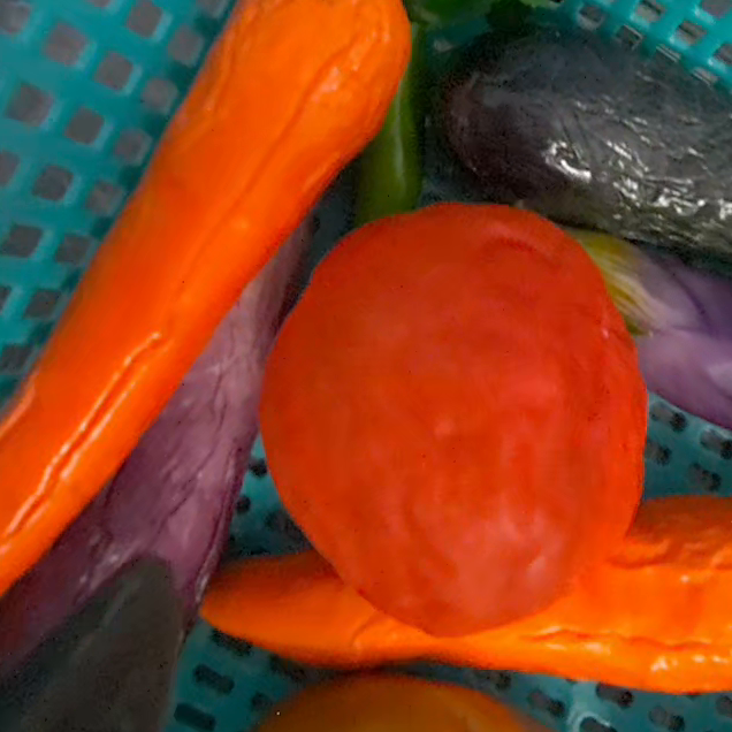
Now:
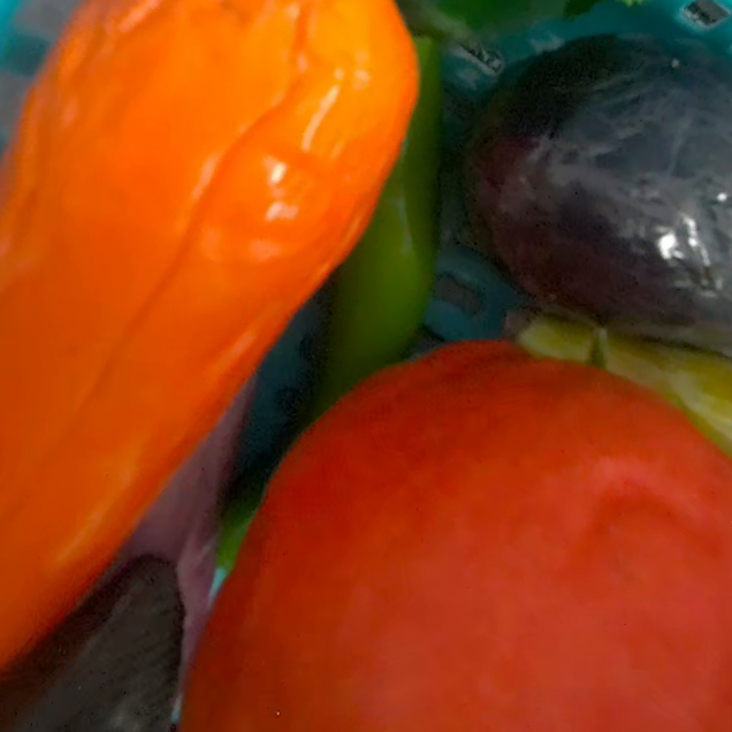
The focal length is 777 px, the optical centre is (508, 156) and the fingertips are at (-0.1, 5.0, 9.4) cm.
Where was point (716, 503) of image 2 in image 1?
[561, 252]
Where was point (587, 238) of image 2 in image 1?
[503, 132]
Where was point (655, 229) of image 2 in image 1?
[541, 126]
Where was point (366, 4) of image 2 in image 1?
[388, 1]
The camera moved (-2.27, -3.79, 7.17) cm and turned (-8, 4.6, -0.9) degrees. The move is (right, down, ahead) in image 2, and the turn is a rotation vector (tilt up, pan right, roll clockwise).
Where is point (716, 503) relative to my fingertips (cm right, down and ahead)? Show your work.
Match in image 1: (561, 252)
Lens distortion: small
With the camera's turn undone = (561, 252) rotated by (8, -4.6, 0.9) degrees = (498, 143)
Shift in y = 143 − 503 = -360 px
Pixels from centre = 143 − 156 = -13 px
Depth = (focal length × move down − pixels from centre × move ahead) ÷ shift = (777 × (-3.79) − (-13) × 7.17) ÷ (-360) = (-2944.83 − (-93.21)) ÷ (-360) = -2851.62 ÷ (-360) = 7.9 cm
Right of the camera ≈ 2.1 cm
Down from the camera ≈ 3.3 cm
Offset = (right, down, depth) − fingertips = (2.1, 3.3, 7.9) − (-0.1, 5.0, 9.4) = (2.2, -1.7, -1.5) cm
Is that point where the fingertips would close? no
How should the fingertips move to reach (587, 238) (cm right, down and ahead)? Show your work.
Match in image 1: (503, 132)
Lens distortion: small
With the camera's turn undone = (503, 132) rotated by (8, -4.6, 0.9) degrees = (441, 21)
Shift in y = 21 − 238 = -217 px
Pixels from centre = 21 − 156 = -135 px
Depth = (focal length × move down − pixels from centre × move ahead) ÷ shift = (777 × (-3.79) − (-135) × 7.17) ÷ (-217) = (-2944.83 − (-967.95)) ÷ (-217) = -1976.88 ÷ (-217) = 9.1 cm
Right of the camera = (x − centre x) × depth ÷ focal length = (587 − 508) × 9.1 ÷ 777 = 0.9 cm
Down from the camera = (y − centre y) × depth ÷ focal length = (238 − 156) × 9.1 ÷ 777 = 1.0 cm
Offset = (right, down, depth) − fingertips = (0.9, 1.0, 9.1) − (-0.1, 5.0, 9.4) = (1.0, -4.0, -0.3) cm
Is that point where the fingertips would close? no
